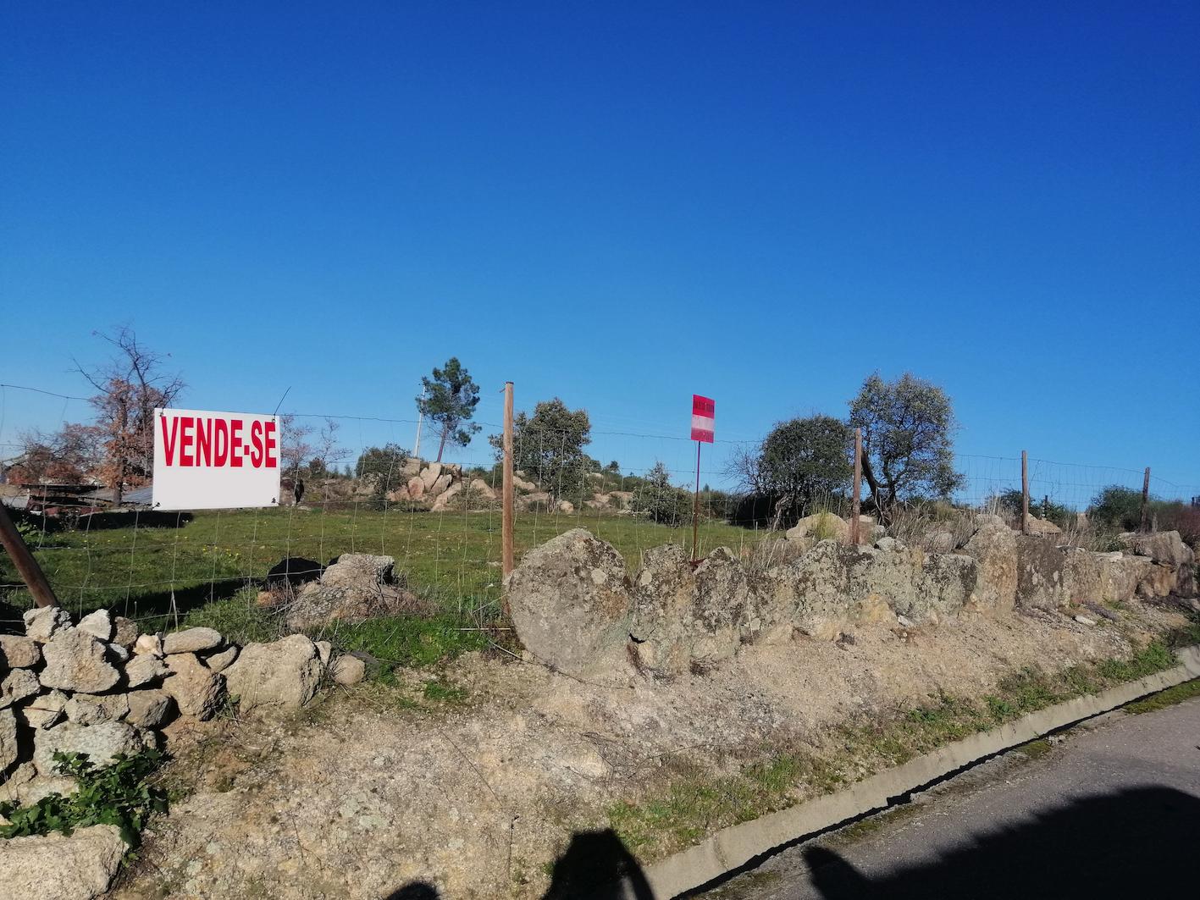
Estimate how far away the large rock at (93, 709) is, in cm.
453.5
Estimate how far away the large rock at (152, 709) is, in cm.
469.1
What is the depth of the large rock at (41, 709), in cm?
440.6
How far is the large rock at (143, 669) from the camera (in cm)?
478.5
